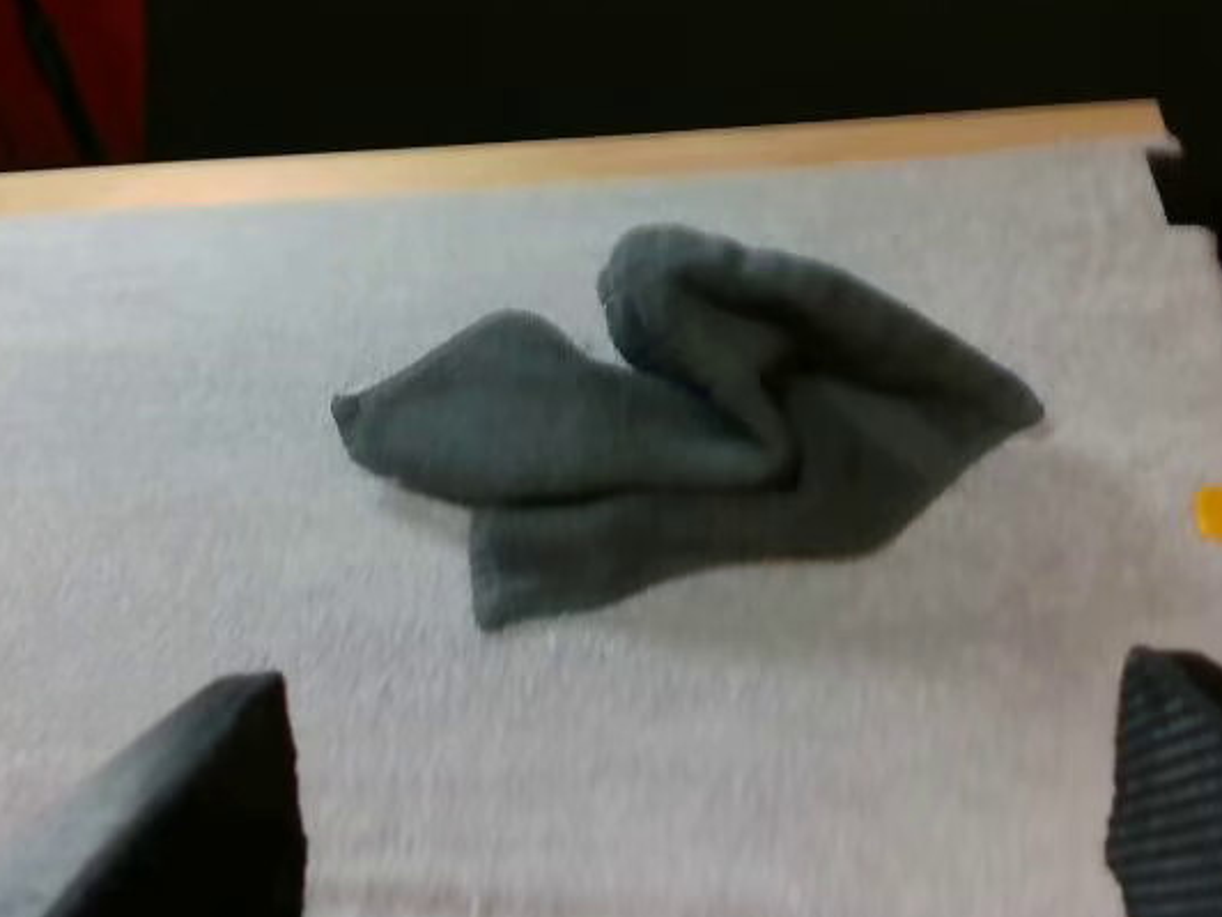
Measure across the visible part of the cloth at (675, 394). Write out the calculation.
Actual size ≈ 12.9 cm
Edge pixels: (605, 270), (768, 558)
Size in pixels = sqrt((768 - 605)^2 + (558 - 270)^2) = 331 px
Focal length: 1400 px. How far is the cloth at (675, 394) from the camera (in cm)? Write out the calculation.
Depth = focal length * actual size / size in pixels = 1400 * 12.9 / 331 = 54.6 cm
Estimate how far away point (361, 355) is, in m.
0.70
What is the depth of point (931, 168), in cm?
74.5
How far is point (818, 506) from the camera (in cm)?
52.4
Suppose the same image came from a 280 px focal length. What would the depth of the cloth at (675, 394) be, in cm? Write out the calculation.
Depth = focal length * actual size / size in pixels = 280 * 12.9 / 331 = 10.9 cm
